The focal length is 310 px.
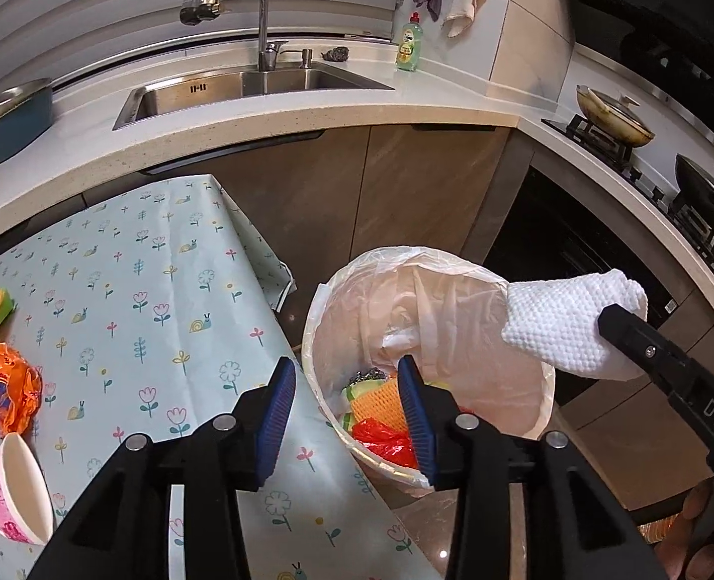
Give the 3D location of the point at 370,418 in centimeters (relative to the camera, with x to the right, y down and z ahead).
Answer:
(1.7, 14.6, 33.2)

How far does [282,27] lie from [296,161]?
683 millimetres

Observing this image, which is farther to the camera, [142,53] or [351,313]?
[142,53]

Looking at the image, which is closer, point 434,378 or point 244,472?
point 244,472

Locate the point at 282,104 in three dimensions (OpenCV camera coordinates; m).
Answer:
(-0.114, -0.291, 0.415)

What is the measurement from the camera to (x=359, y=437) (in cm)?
31.3

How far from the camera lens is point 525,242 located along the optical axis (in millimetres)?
870

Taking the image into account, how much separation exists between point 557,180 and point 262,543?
939mm

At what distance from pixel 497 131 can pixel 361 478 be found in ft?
2.847

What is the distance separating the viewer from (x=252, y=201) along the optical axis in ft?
1.649

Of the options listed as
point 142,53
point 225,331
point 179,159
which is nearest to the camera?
point 225,331

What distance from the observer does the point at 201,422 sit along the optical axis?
0.574 feet

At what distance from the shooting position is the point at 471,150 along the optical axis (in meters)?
0.717

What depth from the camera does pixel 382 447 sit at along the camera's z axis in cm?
30.6

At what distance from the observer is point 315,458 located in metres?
0.173

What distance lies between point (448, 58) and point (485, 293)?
0.907 meters

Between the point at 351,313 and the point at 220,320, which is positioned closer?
the point at 220,320

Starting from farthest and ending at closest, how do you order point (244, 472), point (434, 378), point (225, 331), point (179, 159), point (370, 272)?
point (434, 378) > point (179, 159) > point (370, 272) > point (225, 331) > point (244, 472)

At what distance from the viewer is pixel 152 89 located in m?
0.558

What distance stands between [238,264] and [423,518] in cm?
89.1

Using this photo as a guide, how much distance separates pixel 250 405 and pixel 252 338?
14.3 centimetres

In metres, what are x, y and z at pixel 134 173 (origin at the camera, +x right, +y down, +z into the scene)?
(-0.315, -0.163, 0.332)

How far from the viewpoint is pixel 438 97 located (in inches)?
23.56
